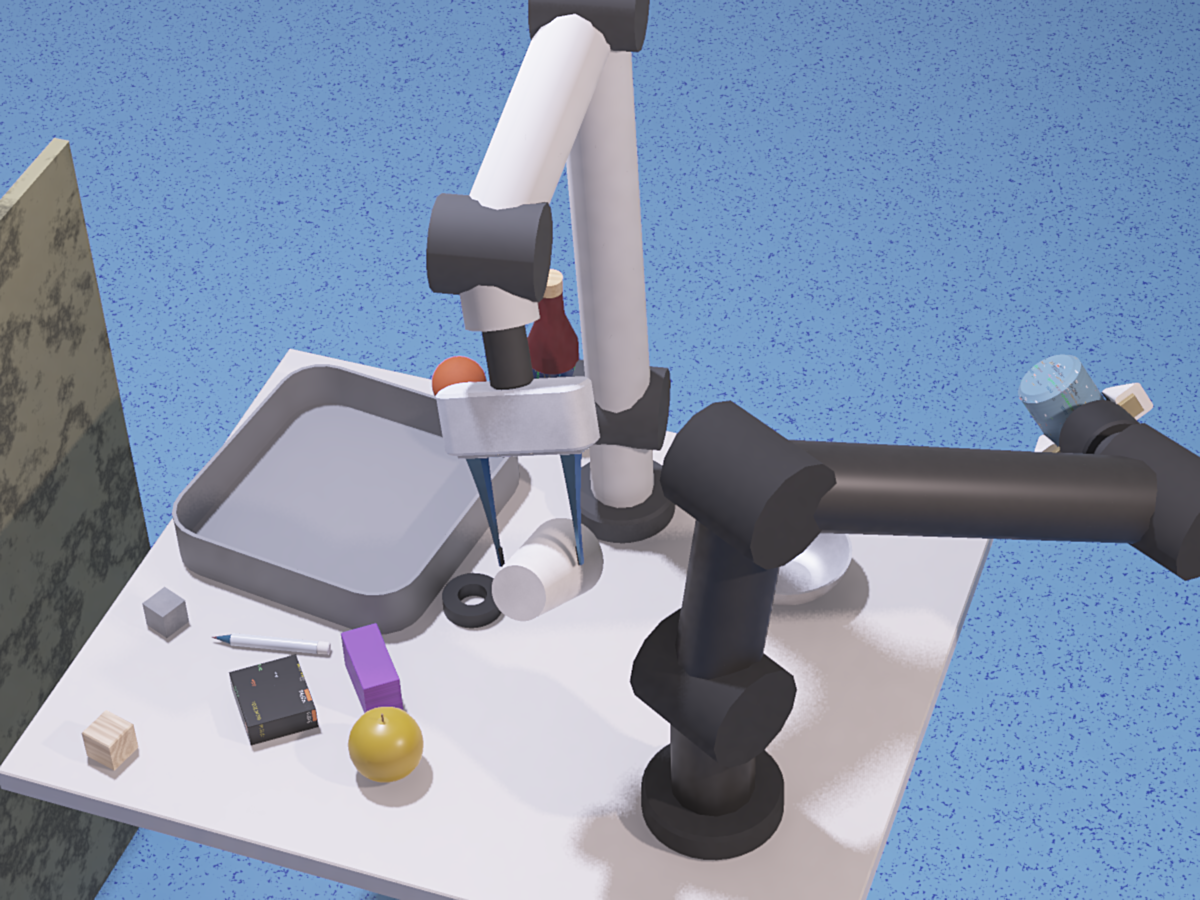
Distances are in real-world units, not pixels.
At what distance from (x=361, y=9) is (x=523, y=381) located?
305.2 centimetres

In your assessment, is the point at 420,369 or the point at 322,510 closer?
the point at 322,510

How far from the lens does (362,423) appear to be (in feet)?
9.987

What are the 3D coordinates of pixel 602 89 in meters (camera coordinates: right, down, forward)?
(0.002, -0.338, 2.418)

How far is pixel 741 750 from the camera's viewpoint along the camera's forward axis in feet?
8.064

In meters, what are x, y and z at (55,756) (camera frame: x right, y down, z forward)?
(-0.564, 0.318, 2.674)

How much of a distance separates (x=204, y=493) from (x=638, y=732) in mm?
596

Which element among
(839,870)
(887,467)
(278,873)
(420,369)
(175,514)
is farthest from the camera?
(420,369)

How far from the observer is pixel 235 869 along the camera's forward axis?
362.3cm

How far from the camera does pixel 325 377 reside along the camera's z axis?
304.5cm

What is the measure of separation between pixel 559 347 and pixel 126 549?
839mm

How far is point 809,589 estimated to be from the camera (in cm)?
281.8

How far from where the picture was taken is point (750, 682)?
2.409 m

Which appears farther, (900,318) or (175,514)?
(900,318)

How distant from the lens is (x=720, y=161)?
15.890 feet

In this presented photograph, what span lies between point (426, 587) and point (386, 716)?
228mm

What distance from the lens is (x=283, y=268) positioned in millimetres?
4637
